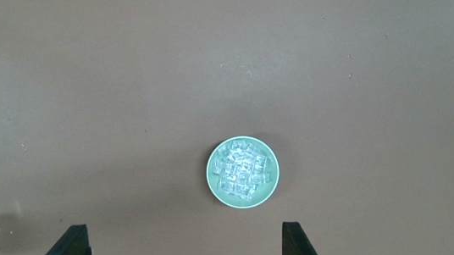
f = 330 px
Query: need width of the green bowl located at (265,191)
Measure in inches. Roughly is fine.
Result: Around 5 inches
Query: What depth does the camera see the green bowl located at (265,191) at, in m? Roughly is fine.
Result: Around 0.61 metres
